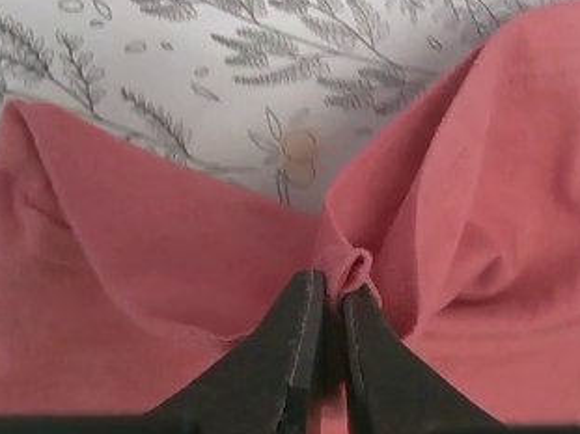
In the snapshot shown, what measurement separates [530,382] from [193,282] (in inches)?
4.52

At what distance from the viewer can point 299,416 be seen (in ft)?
0.289

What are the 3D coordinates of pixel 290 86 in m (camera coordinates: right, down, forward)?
(0.000, -0.040, 0.226)

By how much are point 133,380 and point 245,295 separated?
0.042m

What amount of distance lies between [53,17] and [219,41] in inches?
1.89

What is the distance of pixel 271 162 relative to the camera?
0.749 feet

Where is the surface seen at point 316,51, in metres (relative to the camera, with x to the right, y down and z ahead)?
(0.008, -0.051, 0.226)

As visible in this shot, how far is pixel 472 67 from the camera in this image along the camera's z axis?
0.208 meters

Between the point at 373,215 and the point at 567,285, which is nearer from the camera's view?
the point at 373,215

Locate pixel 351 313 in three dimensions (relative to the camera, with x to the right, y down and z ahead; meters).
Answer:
(0.010, 0.016, 0.119)

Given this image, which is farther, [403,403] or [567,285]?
[567,285]

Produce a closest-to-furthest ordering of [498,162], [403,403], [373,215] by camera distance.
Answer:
[403,403]
[373,215]
[498,162]

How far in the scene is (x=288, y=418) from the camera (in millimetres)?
84

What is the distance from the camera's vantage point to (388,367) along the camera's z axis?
0.096 meters

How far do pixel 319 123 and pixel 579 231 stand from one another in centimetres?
9.1

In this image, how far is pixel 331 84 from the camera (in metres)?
0.228

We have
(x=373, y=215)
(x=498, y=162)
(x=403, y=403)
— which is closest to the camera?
(x=403, y=403)

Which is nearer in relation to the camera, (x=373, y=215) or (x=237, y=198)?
(x=373, y=215)

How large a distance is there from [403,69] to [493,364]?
99mm

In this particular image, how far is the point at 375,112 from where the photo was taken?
230mm

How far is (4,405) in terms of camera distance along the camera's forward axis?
0.721 feet

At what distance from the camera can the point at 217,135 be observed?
22.5cm

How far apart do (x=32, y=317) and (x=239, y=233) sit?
0.065 metres
